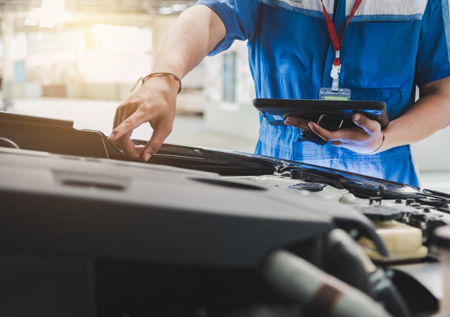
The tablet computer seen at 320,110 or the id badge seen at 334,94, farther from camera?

the id badge

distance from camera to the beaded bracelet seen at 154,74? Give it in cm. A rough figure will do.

110 centimetres

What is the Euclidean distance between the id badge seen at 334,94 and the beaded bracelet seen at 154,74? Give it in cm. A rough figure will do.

47 centimetres

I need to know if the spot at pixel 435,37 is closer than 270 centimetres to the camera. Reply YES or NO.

YES

